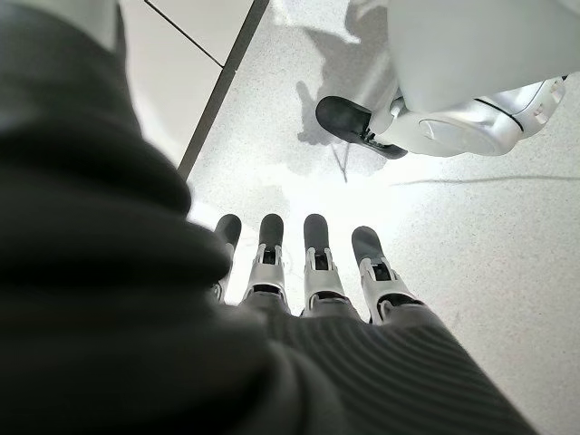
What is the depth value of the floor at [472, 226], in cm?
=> 53.3
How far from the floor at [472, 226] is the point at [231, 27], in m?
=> 0.578
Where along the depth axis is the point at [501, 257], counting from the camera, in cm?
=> 53.1
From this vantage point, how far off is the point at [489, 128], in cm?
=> 21.1
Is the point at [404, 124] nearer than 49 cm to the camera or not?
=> Yes.
